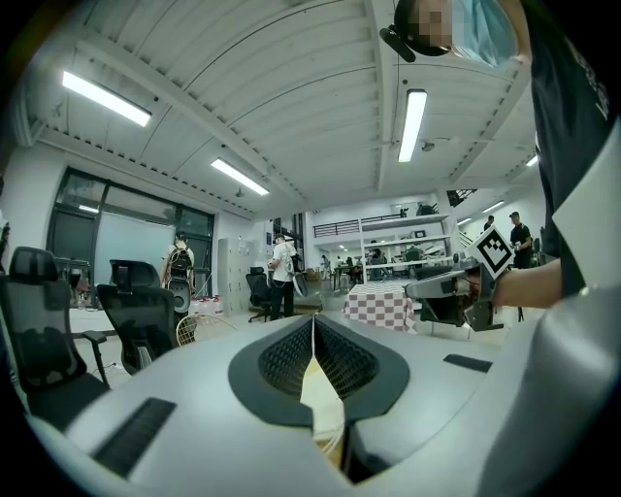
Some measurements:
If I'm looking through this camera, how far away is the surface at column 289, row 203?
Depth: 422 centimetres.
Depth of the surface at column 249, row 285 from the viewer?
292 centimetres from the camera.
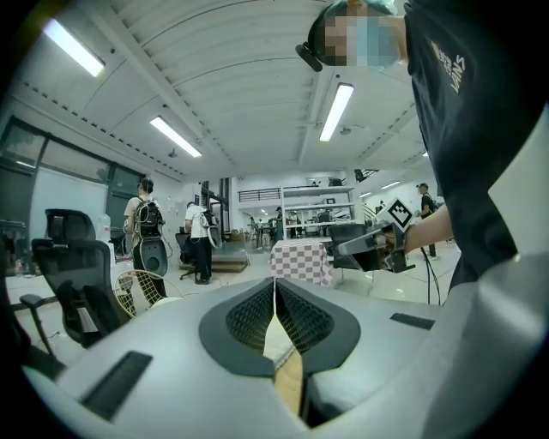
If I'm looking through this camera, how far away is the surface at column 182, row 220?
Depth: 329 centimetres.
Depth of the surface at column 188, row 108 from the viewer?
147 centimetres from the camera.
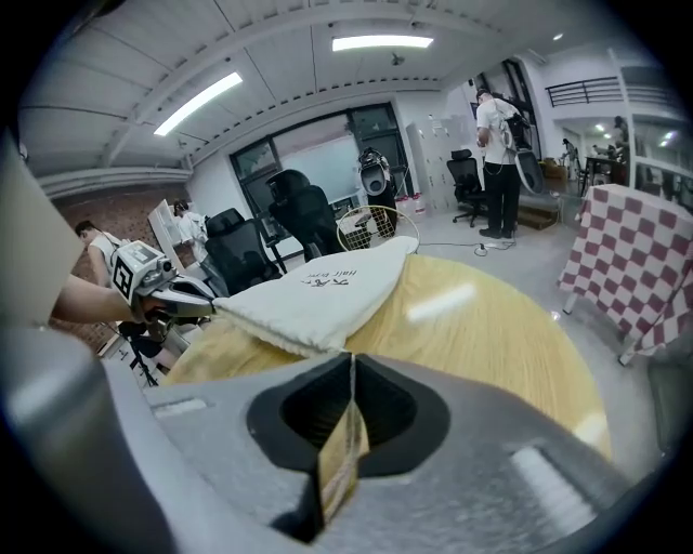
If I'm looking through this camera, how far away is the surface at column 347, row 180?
Depth: 326 centimetres.
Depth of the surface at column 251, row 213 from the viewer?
315 centimetres from the camera.
